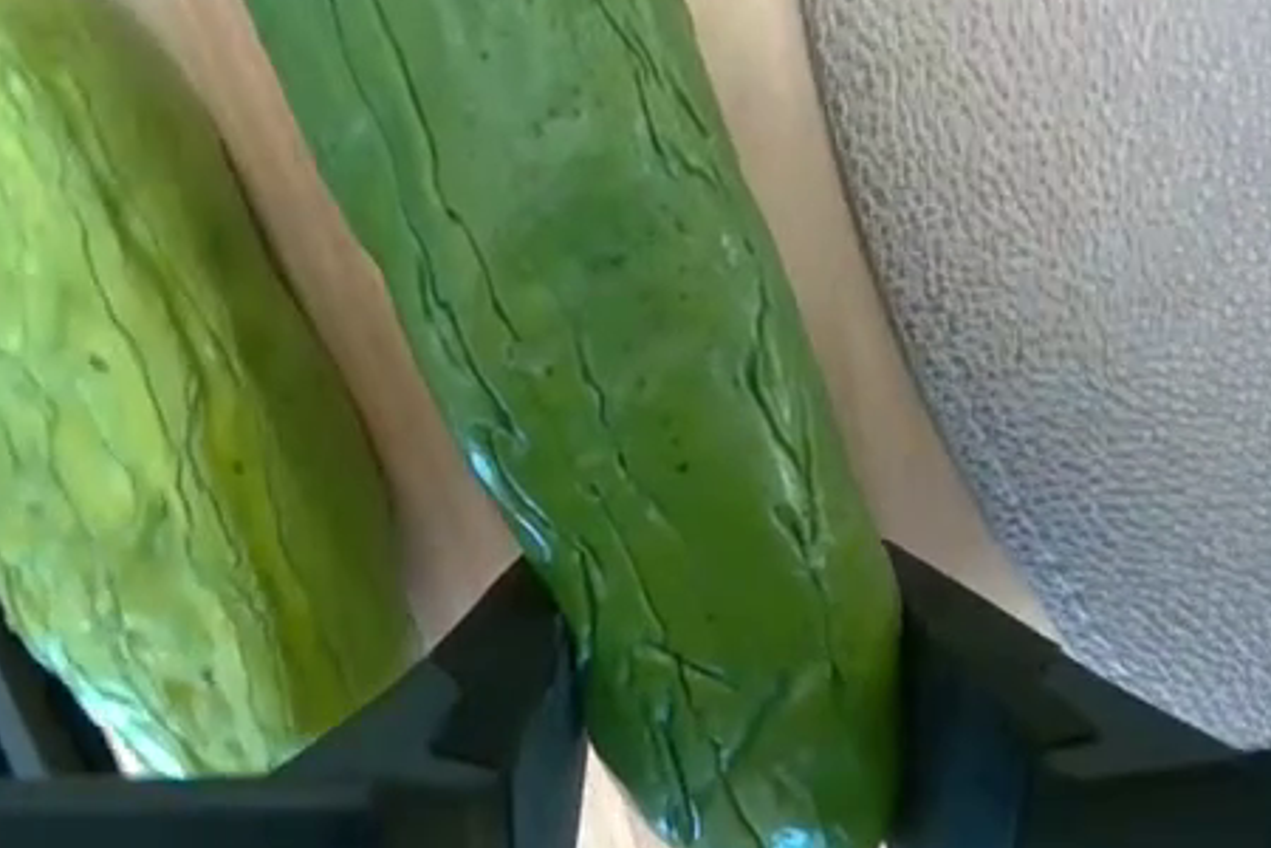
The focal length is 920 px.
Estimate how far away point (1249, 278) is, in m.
0.08
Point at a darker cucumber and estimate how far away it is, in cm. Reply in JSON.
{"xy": [634, 394], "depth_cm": 7.3}
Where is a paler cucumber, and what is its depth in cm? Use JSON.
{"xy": [43, 368], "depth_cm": 8.8}
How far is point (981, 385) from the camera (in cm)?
9.2
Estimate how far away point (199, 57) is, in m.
0.11
